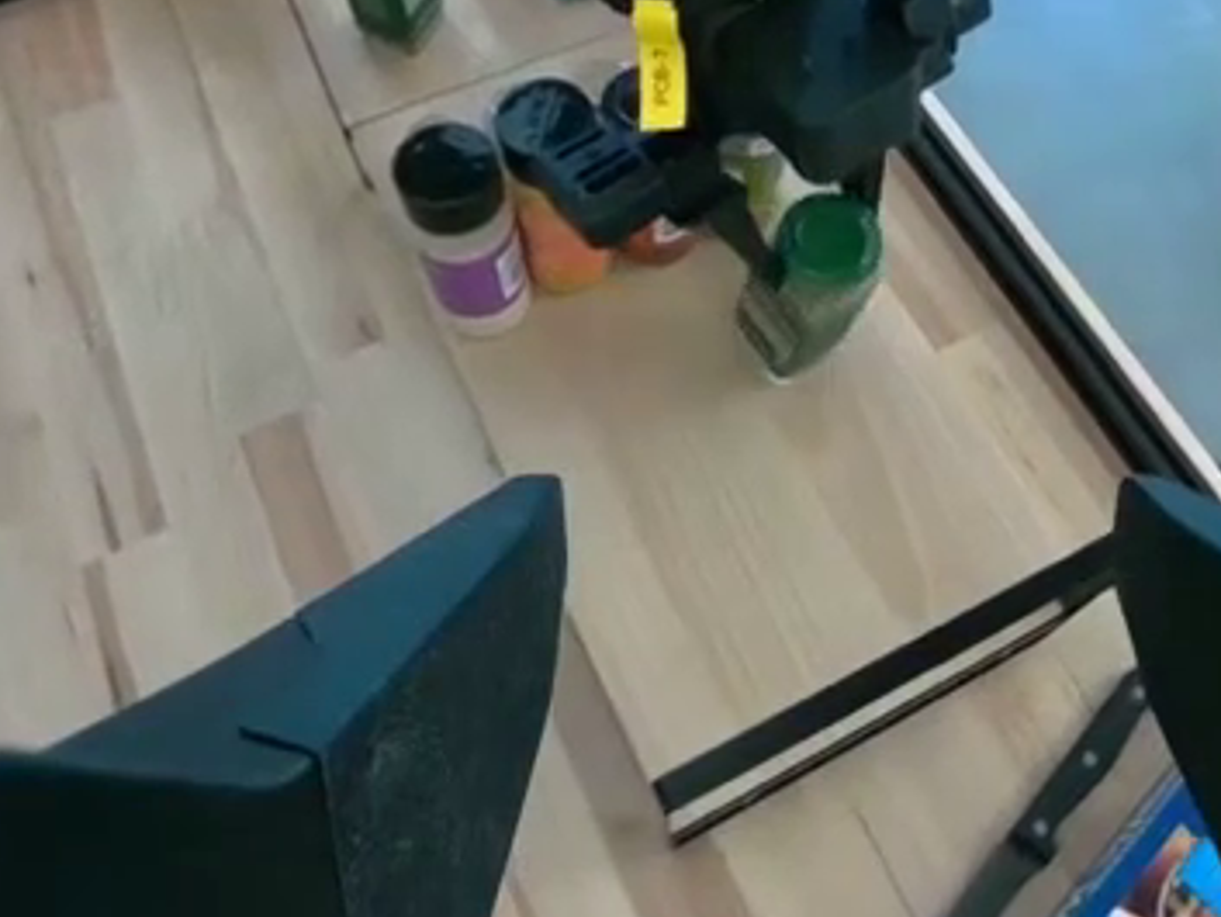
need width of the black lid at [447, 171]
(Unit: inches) 1.7
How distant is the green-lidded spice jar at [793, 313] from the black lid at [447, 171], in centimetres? 16.0
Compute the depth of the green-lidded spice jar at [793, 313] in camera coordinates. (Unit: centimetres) 49.9
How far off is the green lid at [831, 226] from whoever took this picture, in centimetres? 47.0
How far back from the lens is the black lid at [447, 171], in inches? 18.5
